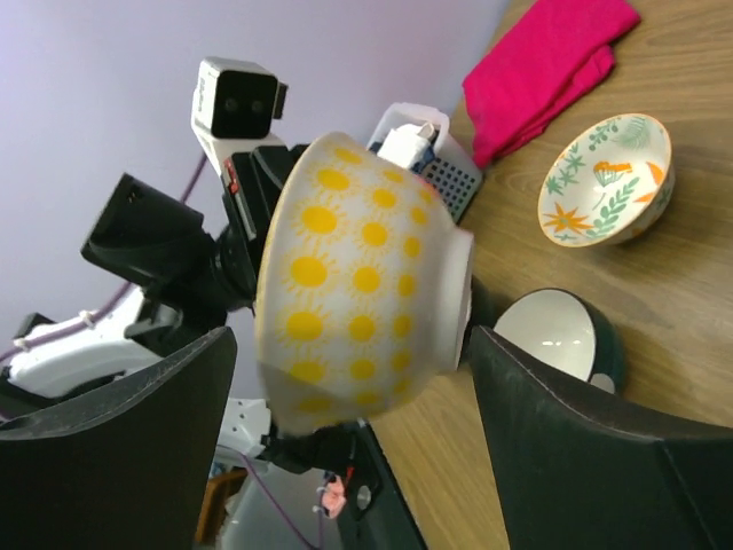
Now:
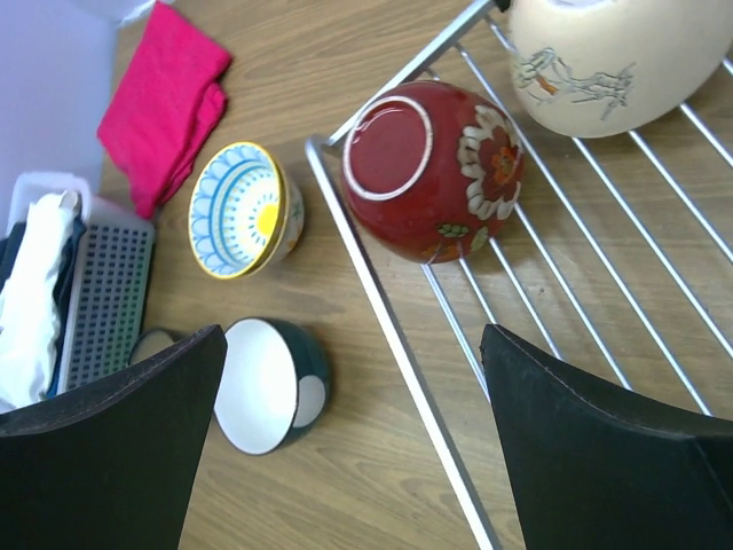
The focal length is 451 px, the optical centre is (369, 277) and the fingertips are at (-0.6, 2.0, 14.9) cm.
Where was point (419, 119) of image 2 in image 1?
out of view
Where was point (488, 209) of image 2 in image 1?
out of view
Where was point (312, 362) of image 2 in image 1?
[613, 362]
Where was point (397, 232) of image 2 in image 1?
out of view
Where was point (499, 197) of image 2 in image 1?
out of view
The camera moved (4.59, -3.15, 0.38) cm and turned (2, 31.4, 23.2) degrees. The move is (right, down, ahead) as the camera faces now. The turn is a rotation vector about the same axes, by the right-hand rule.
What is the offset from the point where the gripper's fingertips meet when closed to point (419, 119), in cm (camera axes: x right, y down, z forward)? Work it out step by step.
In image 1: out of view, so can't triangulate
Depth: about 23.9 cm
Right of the camera = (x - centre x) * depth / focal length = (419 - 369) * 23.9 / 451 = 2.6 cm
Down from the camera = (y - centre y) * depth / focal length = (119 - 277) * 23.9 / 451 = -8.4 cm
From the fingertips = (right, down, depth) - fingertips = (2.6, -8.4, 23.9) - (-0.6, 2.0, 14.9) = (3.2, -10.4, 9.0) cm
Between the fingers? no
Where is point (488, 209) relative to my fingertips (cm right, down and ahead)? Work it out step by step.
In image 1: out of view, so can't triangulate
Depth: about 25.6 cm
Right of the camera = (x - centre x) * depth / focal length = (488 - 369) * 25.6 / 451 = 6.8 cm
Down from the camera = (y - centre y) * depth / focal length = (209 - 277) * 25.6 / 451 = -3.9 cm
From the fingertips = (right, down, depth) - fingertips = (6.8, -3.9, 25.6) - (-0.6, 2.0, 14.9) = (7.4, -5.9, 10.7) cm
Between the fingers? no
